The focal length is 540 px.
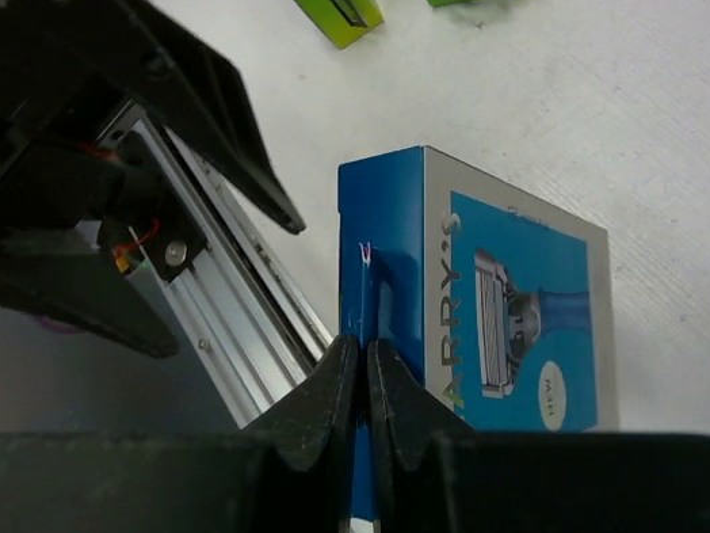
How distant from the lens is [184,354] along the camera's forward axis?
56.3 centimetres

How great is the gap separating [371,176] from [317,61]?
43.2 cm

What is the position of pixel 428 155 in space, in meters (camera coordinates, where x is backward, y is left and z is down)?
(-0.159, -0.022, -0.033)

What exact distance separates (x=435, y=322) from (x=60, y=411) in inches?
24.71

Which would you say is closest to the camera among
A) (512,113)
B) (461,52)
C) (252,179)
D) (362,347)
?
(362,347)

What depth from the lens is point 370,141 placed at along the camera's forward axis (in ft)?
1.669

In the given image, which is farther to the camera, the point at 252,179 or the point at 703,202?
the point at 703,202

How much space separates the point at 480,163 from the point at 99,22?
1.158 ft

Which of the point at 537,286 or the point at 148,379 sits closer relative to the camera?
the point at 537,286

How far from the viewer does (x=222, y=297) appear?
554mm

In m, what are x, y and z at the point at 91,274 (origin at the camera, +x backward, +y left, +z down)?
(-0.228, 0.112, 0.003)

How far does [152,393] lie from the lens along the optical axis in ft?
1.882

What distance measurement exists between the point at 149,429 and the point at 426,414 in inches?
21.75

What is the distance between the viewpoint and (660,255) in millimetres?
382

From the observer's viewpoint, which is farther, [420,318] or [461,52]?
[461,52]

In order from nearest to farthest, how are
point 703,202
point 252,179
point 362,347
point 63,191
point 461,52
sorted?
point 362,347 → point 252,179 → point 63,191 → point 703,202 → point 461,52

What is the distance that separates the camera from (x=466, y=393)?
0.162 metres

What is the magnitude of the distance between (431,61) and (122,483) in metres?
0.513

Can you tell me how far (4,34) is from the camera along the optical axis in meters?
0.157

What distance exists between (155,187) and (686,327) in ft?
1.728

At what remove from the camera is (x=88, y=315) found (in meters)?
0.210

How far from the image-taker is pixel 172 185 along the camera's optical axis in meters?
0.610

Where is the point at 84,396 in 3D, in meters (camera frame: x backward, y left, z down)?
(-0.620, 0.314, 0.151)
